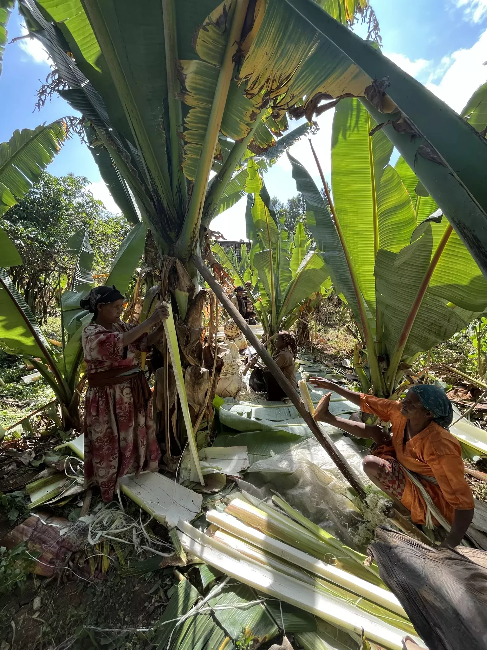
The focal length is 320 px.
Tell me the distance from the viewpoint to the point at (x=27, y=142). Use m. Tell me briefly. Answer: The camera is 2.97 metres from the point at (x=27, y=142).
Tell me the distance from the viewpoint to the teal head wrap. Use m. Tell me briefly. Answer: The camera is 1.74 metres from the teal head wrap.
Tell me the distance from the viewpoint to the large green leaf at (x=366, y=193). Use m. Tell me briefly. Answer: The camera is 2.46 metres from the large green leaf at (x=366, y=193).
